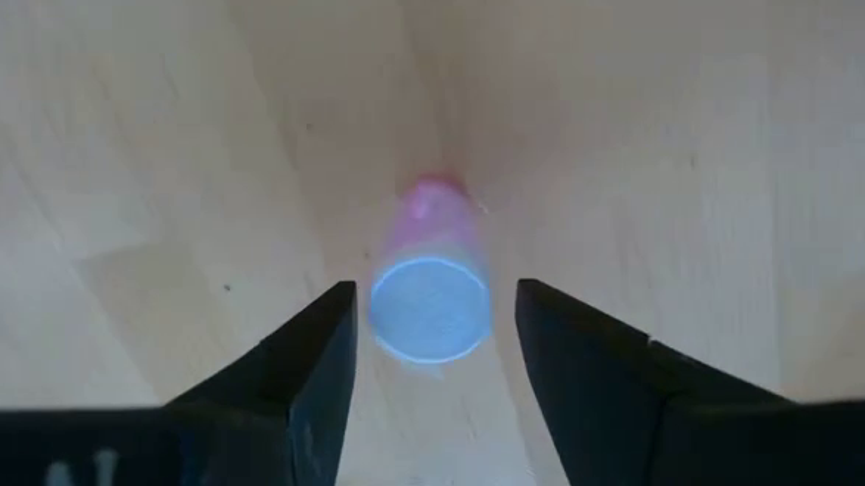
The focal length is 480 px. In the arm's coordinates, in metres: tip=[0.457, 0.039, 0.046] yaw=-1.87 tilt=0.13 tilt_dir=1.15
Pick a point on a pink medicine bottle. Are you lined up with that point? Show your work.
Pink medicine bottle: pixel (428, 290)
Spot straight below the gripper: (441, 299)
Offset right in the picture ≈ -0.002 m
Offset up in the picture ≈ 0.004 m
Picture right, in the arm's axes = (cos(yaw), sin(yaw)) = (cos(-1.87), sin(-1.87)) = (-0.295, -0.956)
Picture up, in the arm's axes = (-sin(yaw), cos(yaw)) = (0.956, -0.295)
Move = offset right * picture right + offset up * picture up = -0.002 * (-0.295, -0.956) + 0.004 * (0.956, -0.295) = (0.004, 0.001) m
New position = tip + move = (0.457, 0.039) + (0.004, 0.001) = (0.461, 0.040) m
Length of the move = sqrt(0.004^2 + 0.001^2) = 0.004 m
Lined up (within 0.02 m)? 0.004 < 0.02, so yes
